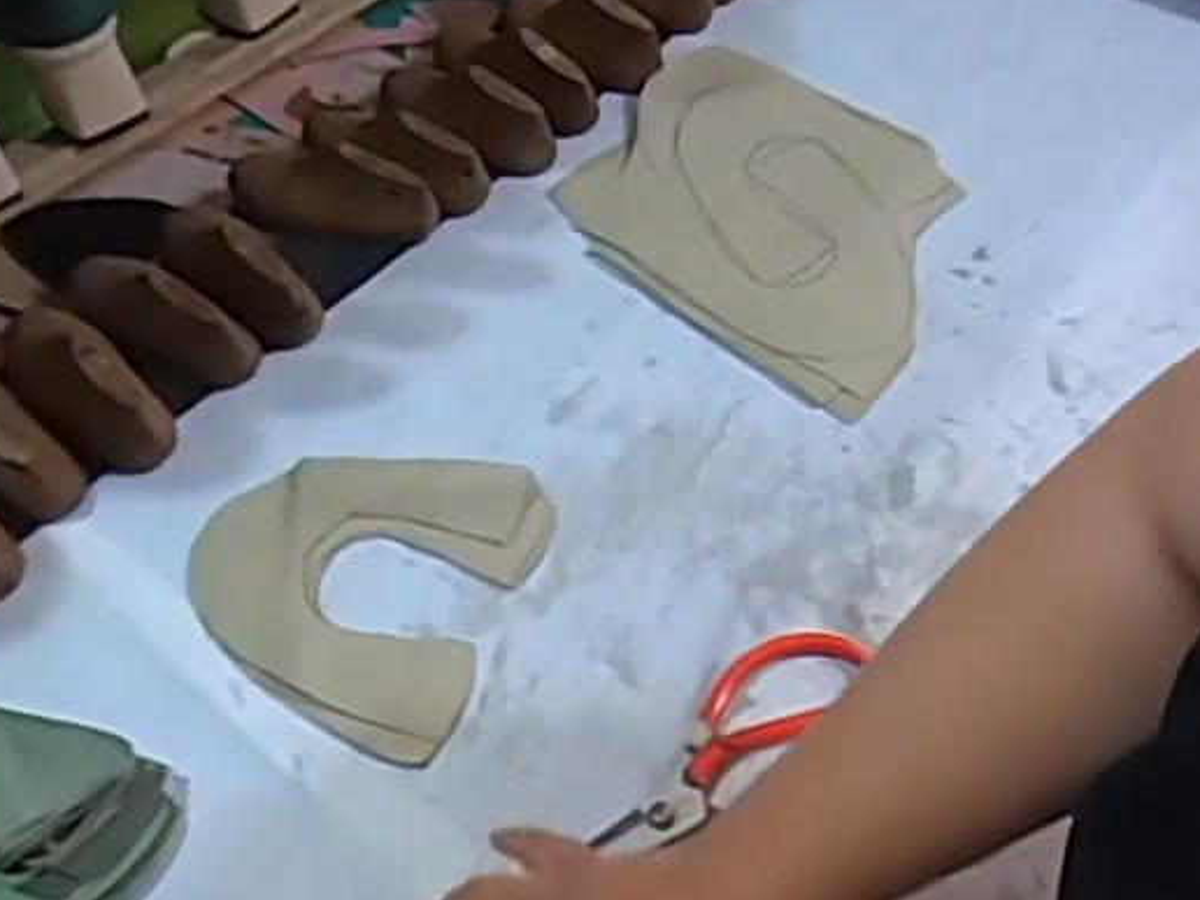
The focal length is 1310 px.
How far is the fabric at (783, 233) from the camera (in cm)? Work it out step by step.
Edges: (584, 163), (897, 377)
Physical size ~ 24.6 cm
Size in the image = sqrt((897 - 584)**2 + (377 - 163)**2) = 379 px
Distance = focal length * physical size / size in the image = 1310 * 24.6 / 379 = 85.0 cm
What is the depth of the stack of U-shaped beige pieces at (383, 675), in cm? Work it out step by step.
Edges: (187, 559), (542, 556)
Physical size ~ 18.5 cm
Size in the image = sqrt((542 - 187)**2 + (559 - 556)**2) = 355 px
Distance = focal length * physical size / size in the image = 1310 * 18.5 / 355 = 68.3 cm
